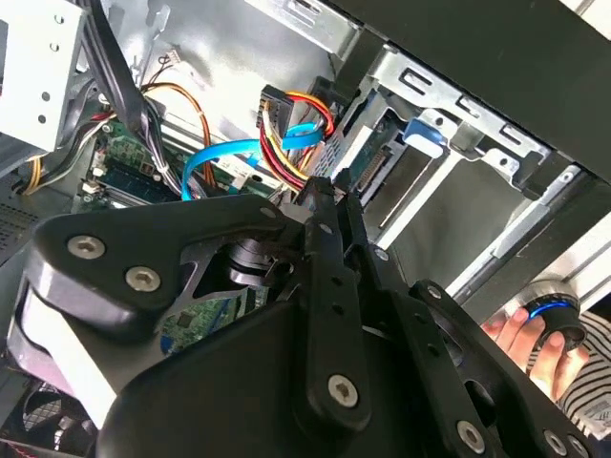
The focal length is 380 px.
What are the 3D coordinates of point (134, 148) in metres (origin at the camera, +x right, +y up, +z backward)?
(-0.139, 0.065, -0.310)

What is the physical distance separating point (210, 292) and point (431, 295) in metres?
0.066

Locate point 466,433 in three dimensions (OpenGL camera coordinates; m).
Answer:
(0.028, -0.036, -0.066)

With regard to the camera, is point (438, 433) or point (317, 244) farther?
point (317, 244)

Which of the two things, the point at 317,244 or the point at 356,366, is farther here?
the point at 317,244

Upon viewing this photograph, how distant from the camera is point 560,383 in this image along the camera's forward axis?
1.402ft

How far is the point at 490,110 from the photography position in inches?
5.56

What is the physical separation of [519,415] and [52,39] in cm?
18.5

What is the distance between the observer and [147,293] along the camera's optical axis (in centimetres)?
6.8

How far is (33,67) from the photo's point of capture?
0.140m

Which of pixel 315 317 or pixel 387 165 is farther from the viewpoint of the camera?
pixel 387 165

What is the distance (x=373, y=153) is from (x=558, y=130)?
2.83 inches

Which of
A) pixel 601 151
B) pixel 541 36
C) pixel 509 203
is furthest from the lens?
pixel 509 203

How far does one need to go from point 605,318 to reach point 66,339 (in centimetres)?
82.3

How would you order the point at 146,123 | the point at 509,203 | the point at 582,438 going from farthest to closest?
the point at 146,123, the point at 509,203, the point at 582,438

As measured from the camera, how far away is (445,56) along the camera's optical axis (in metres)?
0.126

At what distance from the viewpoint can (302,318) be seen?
0.261ft

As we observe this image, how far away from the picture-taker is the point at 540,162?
6.07 inches

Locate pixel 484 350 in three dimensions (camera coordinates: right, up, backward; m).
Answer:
(0.048, -0.033, -0.100)

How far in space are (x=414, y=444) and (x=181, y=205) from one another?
73 mm

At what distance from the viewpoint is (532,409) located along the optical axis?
0.084 metres

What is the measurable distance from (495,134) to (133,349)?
144 mm

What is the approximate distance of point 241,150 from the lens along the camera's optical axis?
0.722 ft
